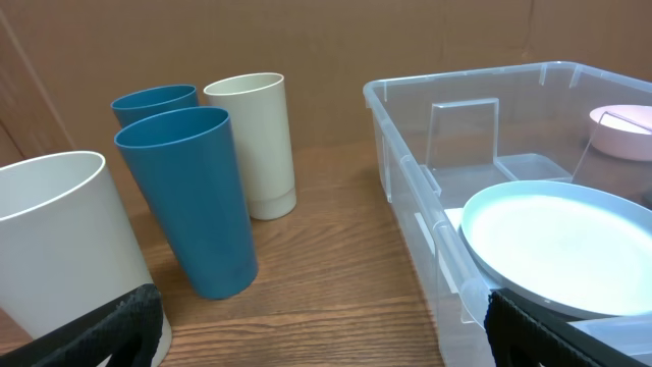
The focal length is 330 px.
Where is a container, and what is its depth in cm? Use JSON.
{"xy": [483, 127], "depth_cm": 44.7}
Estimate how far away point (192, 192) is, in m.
0.253
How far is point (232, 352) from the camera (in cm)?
27.0
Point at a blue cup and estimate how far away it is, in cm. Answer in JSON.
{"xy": [177, 148], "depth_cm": 23.2}
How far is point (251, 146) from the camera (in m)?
0.365
